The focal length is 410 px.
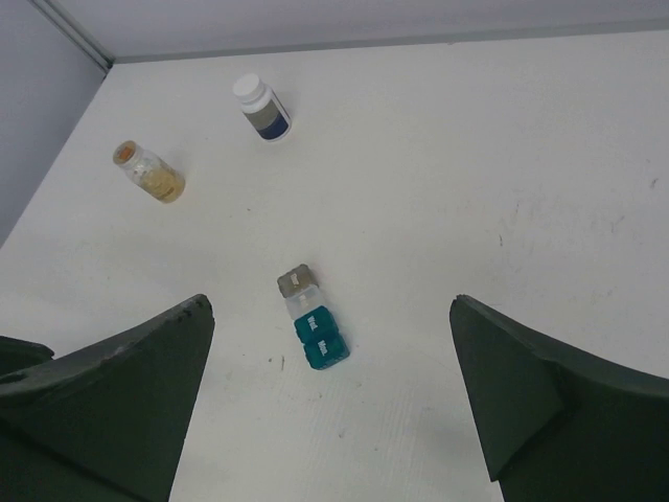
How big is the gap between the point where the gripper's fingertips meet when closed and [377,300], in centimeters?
29.2

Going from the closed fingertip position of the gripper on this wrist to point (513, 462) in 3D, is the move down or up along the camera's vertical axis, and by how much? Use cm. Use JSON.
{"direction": "down", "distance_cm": 3.3}

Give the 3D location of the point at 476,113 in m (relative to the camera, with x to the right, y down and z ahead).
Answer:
(0.171, -0.171, 0.494)

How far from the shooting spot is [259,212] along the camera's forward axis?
0.539 metres

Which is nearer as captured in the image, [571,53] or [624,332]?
[624,332]

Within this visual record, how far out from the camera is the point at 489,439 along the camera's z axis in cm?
11.4

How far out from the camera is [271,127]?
1.855 ft

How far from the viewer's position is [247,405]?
17.14 inches

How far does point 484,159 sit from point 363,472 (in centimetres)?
35.3

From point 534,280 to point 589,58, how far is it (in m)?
0.291

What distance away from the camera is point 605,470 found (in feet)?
0.219

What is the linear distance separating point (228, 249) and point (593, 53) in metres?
0.504

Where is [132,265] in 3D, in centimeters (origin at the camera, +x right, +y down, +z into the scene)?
(-29.1, 1.6, 57.9)

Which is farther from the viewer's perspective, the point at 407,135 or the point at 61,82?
the point at 61,82

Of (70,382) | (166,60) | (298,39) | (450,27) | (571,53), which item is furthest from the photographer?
(166,60)

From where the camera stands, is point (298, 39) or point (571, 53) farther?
point (298, 39)

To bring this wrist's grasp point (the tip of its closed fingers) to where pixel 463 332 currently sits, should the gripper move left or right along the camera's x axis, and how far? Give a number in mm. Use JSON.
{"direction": "right", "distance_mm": 44}

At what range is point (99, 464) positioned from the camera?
7.8 cm

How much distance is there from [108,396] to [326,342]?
0.337 metres

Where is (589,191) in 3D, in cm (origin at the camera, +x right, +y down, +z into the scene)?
(25.7, -6.3, 40.9)

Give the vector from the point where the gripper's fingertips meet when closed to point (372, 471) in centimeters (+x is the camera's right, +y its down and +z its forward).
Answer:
(3.5, 18.1, 22.1)

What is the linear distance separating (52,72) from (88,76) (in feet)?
0.241

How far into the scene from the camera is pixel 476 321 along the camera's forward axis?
125 millimetres

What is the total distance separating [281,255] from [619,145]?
388 mm

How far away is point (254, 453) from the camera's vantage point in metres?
0.412

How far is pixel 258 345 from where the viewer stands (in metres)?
0.460

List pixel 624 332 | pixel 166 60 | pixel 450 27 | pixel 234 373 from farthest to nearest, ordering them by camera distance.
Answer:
1. pixel 166 60
2. pixel 450 27
3. pixel 234 373
4. pixel 624 332
